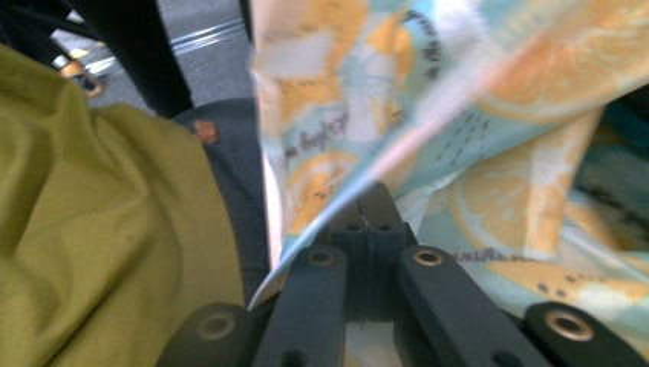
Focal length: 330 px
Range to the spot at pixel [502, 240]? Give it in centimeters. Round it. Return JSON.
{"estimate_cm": 11}

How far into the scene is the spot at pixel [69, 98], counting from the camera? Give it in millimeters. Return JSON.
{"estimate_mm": 267}

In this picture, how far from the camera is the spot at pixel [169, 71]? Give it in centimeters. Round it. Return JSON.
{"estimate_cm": 43}

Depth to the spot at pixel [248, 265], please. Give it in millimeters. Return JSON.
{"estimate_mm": 232}

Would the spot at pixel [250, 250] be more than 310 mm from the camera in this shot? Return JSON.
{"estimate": false}

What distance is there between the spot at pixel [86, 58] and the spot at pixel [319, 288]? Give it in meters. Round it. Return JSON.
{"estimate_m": 1.87}

